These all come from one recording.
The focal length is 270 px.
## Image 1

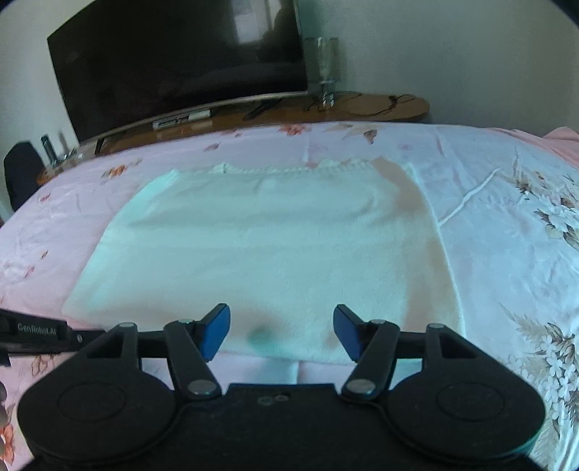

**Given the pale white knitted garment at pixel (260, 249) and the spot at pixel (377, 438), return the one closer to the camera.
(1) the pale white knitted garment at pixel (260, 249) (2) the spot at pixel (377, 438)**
(2)

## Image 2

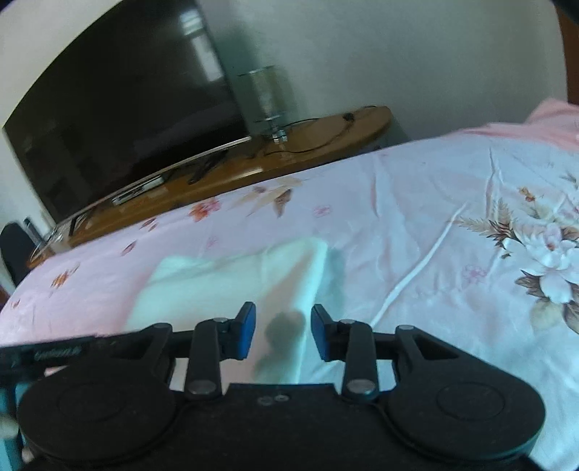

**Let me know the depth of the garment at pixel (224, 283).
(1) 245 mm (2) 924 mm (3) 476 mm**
(1)

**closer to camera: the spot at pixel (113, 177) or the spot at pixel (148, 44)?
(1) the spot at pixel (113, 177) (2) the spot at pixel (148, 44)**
(2)

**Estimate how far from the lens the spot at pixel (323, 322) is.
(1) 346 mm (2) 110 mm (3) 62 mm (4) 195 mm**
(2)

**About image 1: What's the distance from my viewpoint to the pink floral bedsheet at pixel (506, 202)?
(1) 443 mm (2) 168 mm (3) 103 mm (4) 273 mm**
(4)

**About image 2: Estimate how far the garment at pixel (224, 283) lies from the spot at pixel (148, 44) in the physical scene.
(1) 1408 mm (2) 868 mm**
(2)

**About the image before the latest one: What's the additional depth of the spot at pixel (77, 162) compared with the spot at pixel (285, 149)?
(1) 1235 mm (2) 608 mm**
(2)

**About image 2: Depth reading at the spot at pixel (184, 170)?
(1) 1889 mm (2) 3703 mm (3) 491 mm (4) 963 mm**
(4)

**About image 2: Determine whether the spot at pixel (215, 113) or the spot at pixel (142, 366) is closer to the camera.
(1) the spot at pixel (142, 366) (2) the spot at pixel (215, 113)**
(1)

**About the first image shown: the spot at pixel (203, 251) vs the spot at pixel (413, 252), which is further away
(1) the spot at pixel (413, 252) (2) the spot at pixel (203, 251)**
(2)

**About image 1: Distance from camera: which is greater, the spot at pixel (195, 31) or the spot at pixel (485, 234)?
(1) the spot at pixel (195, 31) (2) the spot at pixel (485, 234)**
(1)

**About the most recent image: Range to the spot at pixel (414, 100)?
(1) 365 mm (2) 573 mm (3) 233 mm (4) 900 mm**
(4)

